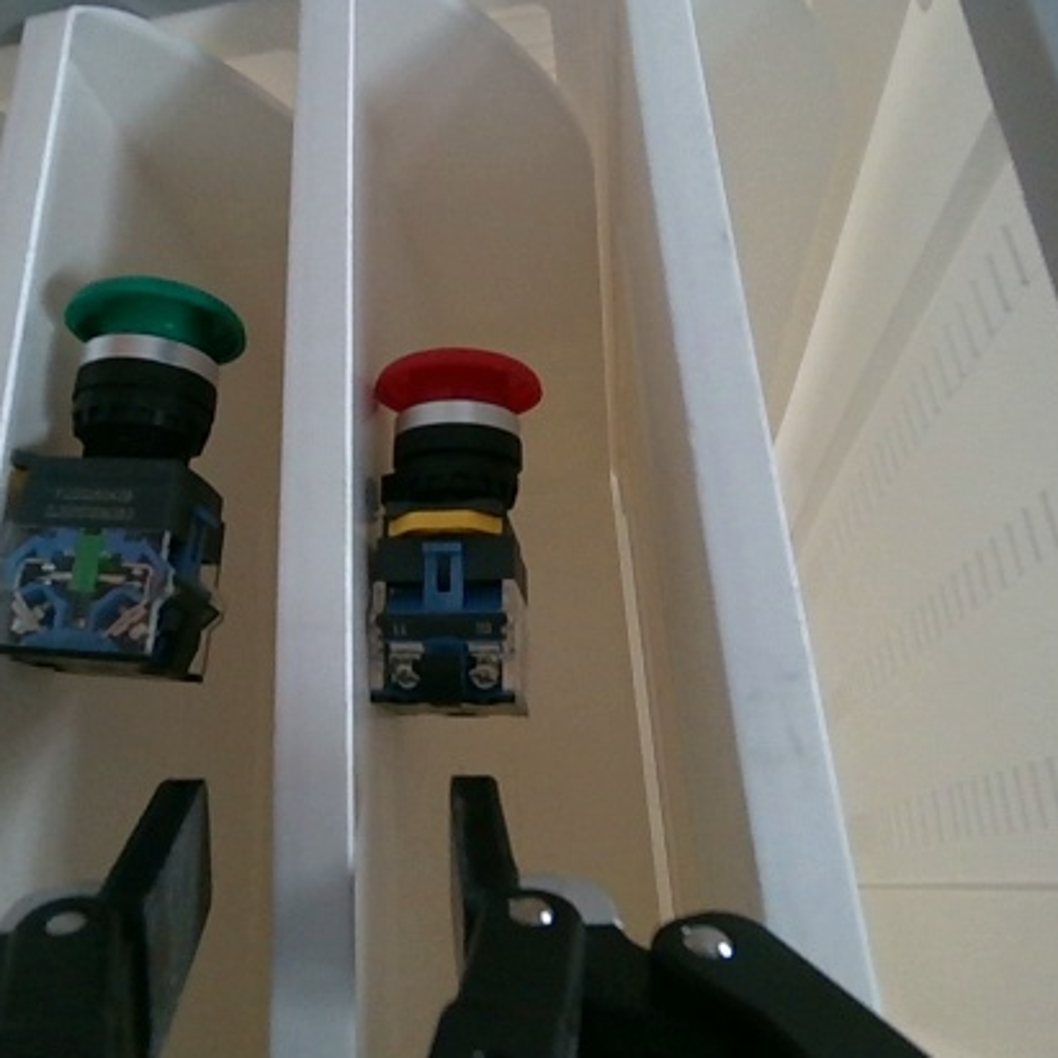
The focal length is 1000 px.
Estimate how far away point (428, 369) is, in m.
0.206
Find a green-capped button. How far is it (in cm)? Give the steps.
Position in the image: (114, 305)
Edges: (72, 301), (242, 329)
Apparent size = √((242 − 72)² + (329 − 301)²) = 172 px
True size ≈ 3.5 cm
Depth = focal length × true size ÷ apparent size = 1000 × 3.5 ÷ 172 = 20.3 cm
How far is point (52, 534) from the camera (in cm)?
18.9
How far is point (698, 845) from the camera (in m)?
0.164
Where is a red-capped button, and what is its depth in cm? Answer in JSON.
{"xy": [469, 374], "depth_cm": 20.5}
